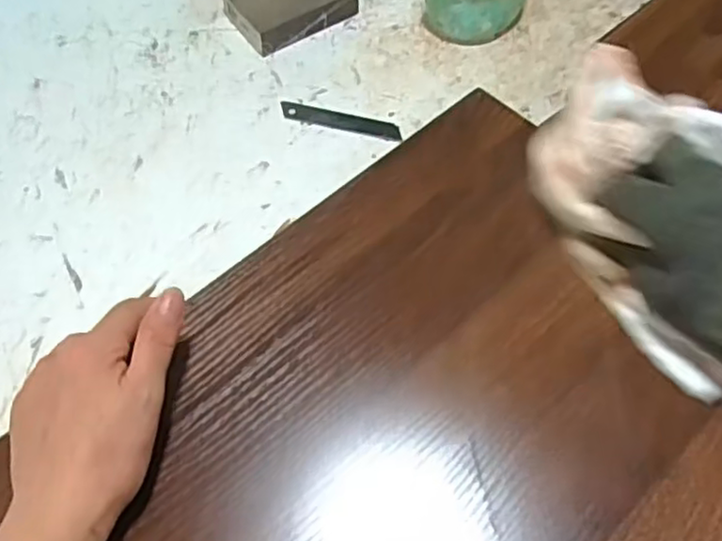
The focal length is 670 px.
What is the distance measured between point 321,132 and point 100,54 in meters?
0.21

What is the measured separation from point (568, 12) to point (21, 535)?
57.5cm

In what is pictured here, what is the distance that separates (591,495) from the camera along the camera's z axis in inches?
13.37

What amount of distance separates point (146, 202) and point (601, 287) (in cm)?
31.9

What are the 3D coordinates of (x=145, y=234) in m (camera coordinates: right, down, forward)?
(-0.153, -0.026, 0.478)

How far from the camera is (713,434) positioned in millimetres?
356

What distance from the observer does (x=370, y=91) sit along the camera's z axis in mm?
551

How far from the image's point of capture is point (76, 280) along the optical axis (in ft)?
1.50

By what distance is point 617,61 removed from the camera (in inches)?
16.47

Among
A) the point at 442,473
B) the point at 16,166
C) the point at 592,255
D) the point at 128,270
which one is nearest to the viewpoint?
the point at 442,473

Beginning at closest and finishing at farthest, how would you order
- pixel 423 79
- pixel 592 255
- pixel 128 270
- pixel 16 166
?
pixel 592 255 < pixel 128 270 < pixel 16 166 < pixel 423 79

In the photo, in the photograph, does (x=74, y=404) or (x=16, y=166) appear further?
(x=16, y=166)

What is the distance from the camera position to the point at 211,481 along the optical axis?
345 mm

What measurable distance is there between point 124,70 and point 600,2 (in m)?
0.42

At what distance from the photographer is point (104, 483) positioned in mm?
301

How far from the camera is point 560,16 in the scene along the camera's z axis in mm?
603

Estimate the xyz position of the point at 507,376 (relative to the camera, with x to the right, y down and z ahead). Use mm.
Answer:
(82, 59, 377)

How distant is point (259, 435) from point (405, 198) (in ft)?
0.57

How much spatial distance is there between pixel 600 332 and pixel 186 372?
236mm

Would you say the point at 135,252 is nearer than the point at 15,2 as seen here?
Yes

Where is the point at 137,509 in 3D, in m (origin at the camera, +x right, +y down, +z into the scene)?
(-0.112, 0.120, 0.339)

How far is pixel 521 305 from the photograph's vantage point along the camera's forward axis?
399 millimetres

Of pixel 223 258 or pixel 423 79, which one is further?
pixel 423 79
